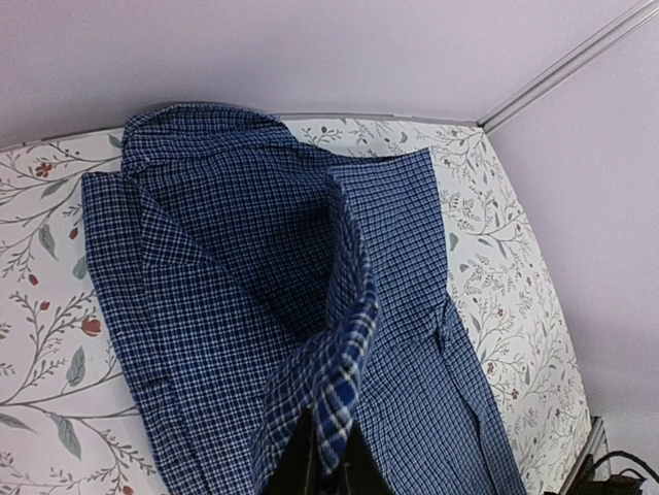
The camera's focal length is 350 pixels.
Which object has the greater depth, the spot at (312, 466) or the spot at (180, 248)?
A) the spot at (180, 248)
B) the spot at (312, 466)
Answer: A) the spot at (180, 248)
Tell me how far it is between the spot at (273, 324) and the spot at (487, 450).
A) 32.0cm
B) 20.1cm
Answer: A) 32.0cm
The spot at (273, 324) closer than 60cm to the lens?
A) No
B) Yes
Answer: B) Yes
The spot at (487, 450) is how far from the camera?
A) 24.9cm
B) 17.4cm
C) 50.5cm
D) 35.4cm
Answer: D) 35.4cm
